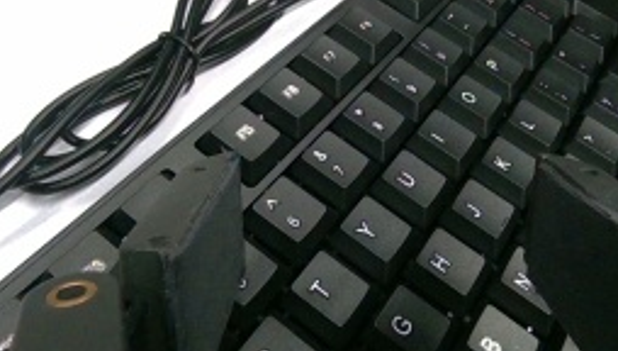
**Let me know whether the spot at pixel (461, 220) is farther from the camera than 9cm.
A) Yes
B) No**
A

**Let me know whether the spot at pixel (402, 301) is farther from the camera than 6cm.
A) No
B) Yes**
B

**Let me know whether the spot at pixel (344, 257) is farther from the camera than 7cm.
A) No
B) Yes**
B

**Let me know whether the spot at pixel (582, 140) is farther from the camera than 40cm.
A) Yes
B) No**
B

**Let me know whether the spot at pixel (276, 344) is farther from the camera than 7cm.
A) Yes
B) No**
A

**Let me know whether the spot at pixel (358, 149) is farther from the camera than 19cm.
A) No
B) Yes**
A

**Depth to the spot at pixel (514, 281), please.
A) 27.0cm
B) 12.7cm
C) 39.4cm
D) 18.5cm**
B

